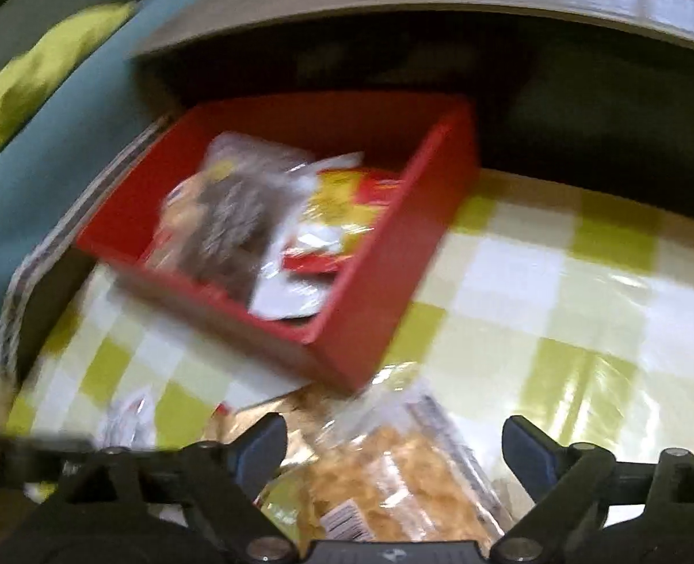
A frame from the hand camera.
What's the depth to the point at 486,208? 277 mm
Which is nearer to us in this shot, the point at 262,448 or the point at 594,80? the point at 262,448
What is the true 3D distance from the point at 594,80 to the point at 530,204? 100 mm
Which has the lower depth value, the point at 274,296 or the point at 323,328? the point at 323,328
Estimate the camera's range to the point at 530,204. 266 mm
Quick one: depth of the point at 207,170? 314 mm
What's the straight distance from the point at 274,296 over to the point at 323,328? 101 mm
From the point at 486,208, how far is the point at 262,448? 226 mm
